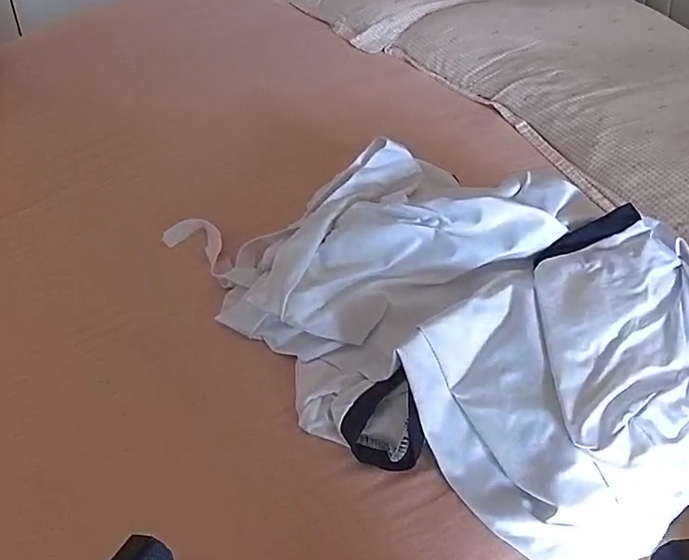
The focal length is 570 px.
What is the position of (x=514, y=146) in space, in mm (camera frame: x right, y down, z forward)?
(196, -163, 640)

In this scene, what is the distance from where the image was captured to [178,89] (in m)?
0.783

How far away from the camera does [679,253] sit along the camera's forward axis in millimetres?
337

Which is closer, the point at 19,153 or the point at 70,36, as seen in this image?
the point at 19,153

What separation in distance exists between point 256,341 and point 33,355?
208 mm

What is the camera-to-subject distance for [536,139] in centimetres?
64.4

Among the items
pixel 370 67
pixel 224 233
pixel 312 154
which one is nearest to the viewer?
pixel 224 233

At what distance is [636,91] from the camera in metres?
0.631

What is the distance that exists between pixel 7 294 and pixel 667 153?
0.695 meters

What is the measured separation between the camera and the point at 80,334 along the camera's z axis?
1.506 feet

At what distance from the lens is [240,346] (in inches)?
17.21

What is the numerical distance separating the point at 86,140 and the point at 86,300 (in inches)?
12.47

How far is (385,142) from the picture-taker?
1.479 ft

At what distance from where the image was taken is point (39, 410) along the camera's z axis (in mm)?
405

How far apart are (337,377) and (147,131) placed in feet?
1.555

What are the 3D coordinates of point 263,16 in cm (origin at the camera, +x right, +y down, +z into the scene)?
(-16.2, -50.4, 99.4)

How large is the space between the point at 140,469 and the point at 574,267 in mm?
328

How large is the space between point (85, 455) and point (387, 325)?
0.803ft

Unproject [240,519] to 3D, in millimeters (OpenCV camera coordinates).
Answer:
(-70, 150, 336)

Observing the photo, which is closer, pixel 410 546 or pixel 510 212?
pixel 410 546

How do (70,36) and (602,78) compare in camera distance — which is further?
(70,36)

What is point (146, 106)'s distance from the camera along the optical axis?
2.469 ft

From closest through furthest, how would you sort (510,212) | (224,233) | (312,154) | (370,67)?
(510,212) < (224,233) < (312,154) < (370,67)
